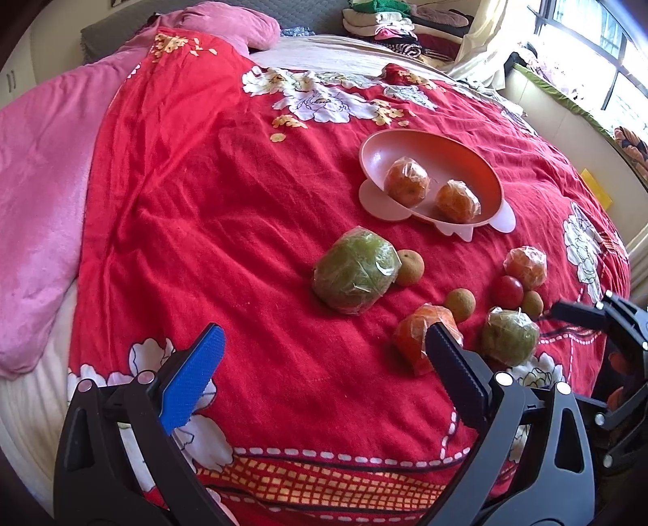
What distance separates the red bedspread at column 227, row 211 from the camera in m? Round it.
Answer:
0.20 meters
What depth does the camera see pixel column 212, row 159 at in m? Round it.
Answer:
0.22 meters
How far back from the lens is pixel column 422, row 79 in m? Round it.
Answer:
0.41 meters
Which has the larger distance to the camera, pixel column 245, row 103 or pixel column 299, row 191?
Answer:
Pixel column 245, row 103
Please compute the straight-line distance between the red bedspread at column 227, row 211 and pixel column 422, row 79. (Unit: m) Round it.
Answer:
0.51 meters
distance from camera to pixel column 273, row 285 in m? Round it.
Answer:
0.15 meters
Which one is less deep in the scene, pixel column 353, row 161 or pixel column 167, row 363?
Answer:
Pixel column 167, row 363
